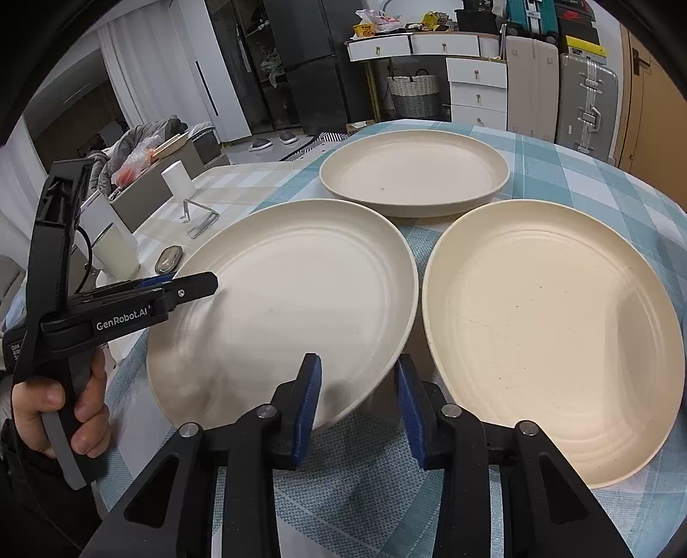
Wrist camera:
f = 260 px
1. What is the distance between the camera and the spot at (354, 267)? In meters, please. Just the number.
0.189
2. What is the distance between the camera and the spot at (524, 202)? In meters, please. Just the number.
0.172
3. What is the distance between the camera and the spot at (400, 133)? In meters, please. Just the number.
0.318
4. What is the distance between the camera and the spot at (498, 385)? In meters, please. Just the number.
0.121
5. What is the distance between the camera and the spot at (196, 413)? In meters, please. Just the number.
0.131
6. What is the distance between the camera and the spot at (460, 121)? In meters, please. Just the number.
1.385
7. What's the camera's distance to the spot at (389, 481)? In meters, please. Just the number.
0.110
